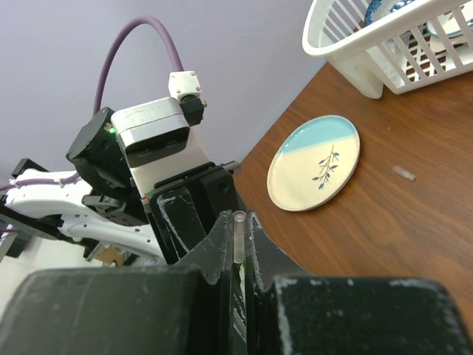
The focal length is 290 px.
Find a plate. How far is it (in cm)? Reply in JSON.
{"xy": [312, 166], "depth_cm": 55.3}
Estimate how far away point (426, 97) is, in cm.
44.9
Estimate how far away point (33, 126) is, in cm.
60.6
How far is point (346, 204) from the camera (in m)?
0.468
